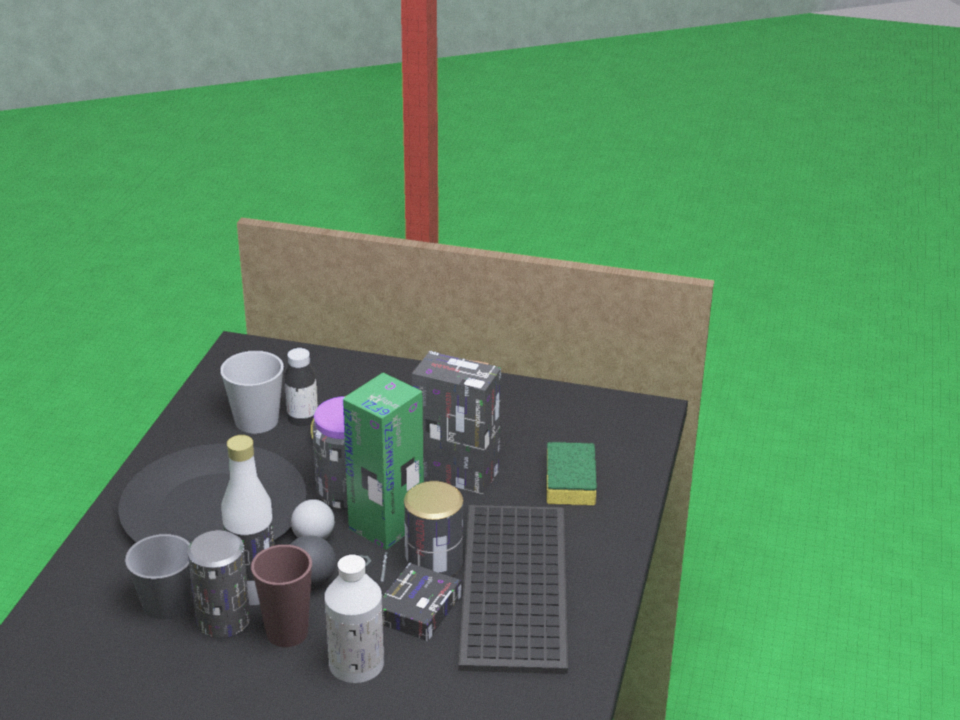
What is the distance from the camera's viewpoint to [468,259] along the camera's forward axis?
2.344m

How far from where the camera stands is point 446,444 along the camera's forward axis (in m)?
2.028

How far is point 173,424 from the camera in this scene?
218.1cm

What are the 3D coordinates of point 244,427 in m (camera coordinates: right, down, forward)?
(-0.344, 0.099, 2.161)

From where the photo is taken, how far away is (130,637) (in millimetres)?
1809

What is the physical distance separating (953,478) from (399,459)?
77.53 inches

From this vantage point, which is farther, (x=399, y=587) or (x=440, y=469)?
(x=440, y=469)

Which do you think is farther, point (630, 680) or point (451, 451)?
point (630, 680)

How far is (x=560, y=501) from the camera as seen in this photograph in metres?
2.029

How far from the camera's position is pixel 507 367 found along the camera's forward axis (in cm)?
243.7

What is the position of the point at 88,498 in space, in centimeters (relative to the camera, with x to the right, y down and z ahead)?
(-88.8, 31.4, 335.4)

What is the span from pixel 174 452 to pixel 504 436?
0.474m

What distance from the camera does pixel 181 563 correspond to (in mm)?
1858

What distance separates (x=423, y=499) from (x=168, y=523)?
370mm

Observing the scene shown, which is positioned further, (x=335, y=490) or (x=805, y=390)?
(x=805, y=390)

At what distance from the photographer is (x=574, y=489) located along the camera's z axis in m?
2.016

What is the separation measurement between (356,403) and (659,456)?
50.0cm
